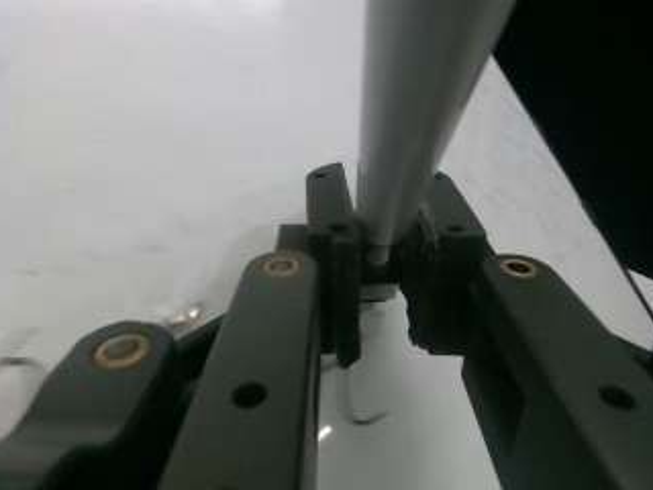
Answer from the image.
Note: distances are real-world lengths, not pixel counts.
**I'm wondering how far point [76, 272] is from point [60, 452].**
Estimated: 5.6 cm.

**If I'm looking through this camera, how far away is point [76, 272]?**
Roughly 9.1 cm.

**Tell me if point [60, 452] is nearer to the camera than 10 cm. Answer yes or no.**
Yes.

**Is point [203, 154] more than 30 cm from where the picture was taken? Answer yes or no.**
No.

**Can you tell if point [272, 313] is more than 20 cm away from the camera? Answer yes or no.**
No.

**i need the depth for point [164, 301]**
Maybe 9.7 cm.

**Point [405, 464]: more than 16 cm from the lens or not? Answer yes or no.**
No.

**how far away is point [405, 464] from point [164, 301]**
roughly 7.0 cm

